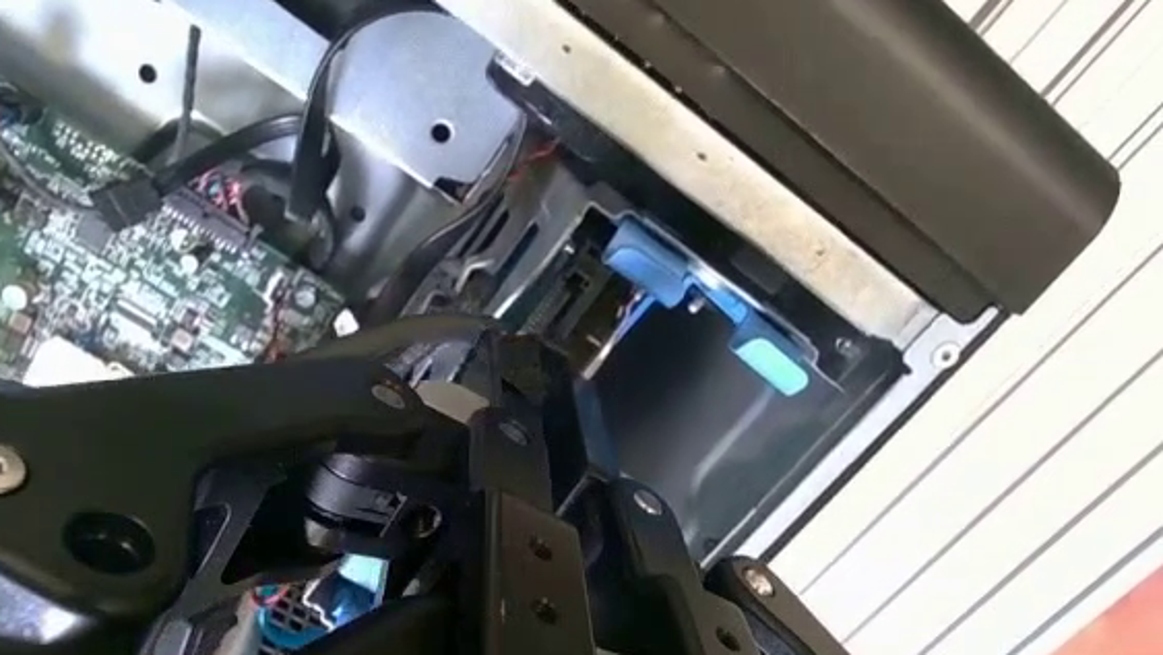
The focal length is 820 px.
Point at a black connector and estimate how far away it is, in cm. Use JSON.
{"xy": [127, 201], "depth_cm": 25.8}
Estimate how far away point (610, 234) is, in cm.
16.0
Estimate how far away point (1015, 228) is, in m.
0.142
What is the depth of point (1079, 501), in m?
0.365
